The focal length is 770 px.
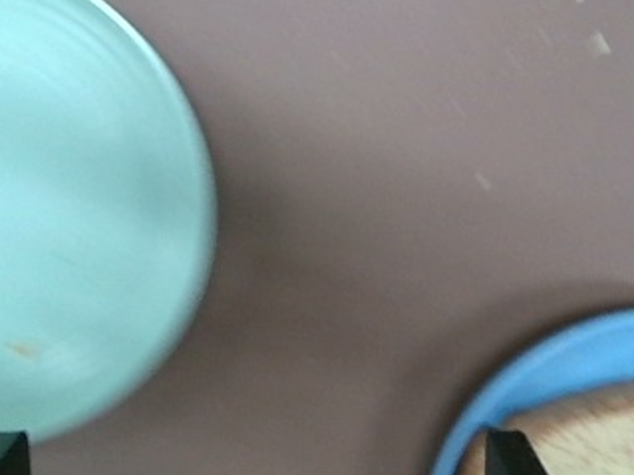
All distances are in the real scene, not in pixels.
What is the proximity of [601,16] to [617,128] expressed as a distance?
49mm

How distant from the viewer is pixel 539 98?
325 mm

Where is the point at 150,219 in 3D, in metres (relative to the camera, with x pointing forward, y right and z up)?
(0.309, -0.067, 0.008)

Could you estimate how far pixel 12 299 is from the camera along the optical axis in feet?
1.04

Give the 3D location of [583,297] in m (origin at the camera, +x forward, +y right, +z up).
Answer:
(0.355, 0.121, -0.026)

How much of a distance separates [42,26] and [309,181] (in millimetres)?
122

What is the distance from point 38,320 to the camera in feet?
1.05

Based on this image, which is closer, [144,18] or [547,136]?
[144,18]

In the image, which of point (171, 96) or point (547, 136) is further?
point (547, 136)

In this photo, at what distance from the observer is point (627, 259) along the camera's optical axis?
352 millimetres

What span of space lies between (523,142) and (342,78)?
3.30 inches

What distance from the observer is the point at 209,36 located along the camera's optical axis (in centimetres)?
30.2

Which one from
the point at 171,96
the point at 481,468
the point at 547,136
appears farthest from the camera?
the point at 481,468

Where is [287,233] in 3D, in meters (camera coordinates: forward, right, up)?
(0.330, -0.013, 0.002)

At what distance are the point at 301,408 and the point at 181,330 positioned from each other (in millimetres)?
65

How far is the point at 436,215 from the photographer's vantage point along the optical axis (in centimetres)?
33.6

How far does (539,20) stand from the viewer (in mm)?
315

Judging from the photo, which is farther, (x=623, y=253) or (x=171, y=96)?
(x=623, y=253)

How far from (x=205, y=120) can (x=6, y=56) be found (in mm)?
80

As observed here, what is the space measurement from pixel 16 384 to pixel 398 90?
0.657ft

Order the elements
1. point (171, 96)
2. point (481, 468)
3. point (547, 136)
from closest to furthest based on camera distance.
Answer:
1. point (171, 96)
2. point (547, 136)
3. point (481, 468)

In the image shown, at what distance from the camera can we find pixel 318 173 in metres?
0.32

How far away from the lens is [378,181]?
0.33m
